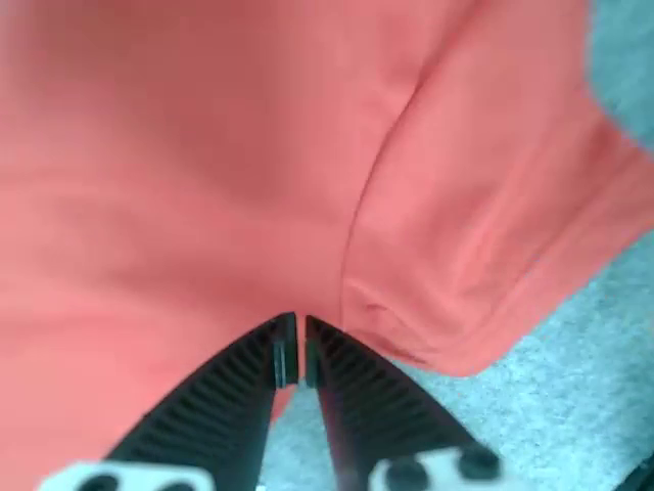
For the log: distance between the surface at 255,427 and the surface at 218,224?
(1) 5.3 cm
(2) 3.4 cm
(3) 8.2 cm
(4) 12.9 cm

(3) 8.2 cm

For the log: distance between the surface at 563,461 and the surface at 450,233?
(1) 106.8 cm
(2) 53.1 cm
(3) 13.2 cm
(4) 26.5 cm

(3) 13.2 cm

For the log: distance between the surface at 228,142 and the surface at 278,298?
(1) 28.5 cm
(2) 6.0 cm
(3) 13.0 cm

(2) 6.0 cm

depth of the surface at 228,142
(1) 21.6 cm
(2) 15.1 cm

(2) 15.1 cm

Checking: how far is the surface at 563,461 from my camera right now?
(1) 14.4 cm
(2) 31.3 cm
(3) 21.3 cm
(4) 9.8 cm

(3) 21.3 cm

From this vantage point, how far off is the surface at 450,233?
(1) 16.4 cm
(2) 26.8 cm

(1) 16.4 cm

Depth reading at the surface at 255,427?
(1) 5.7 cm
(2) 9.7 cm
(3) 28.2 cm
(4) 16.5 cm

(2) 9.7 cm

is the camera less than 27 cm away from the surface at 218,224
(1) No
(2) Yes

(2) Yes

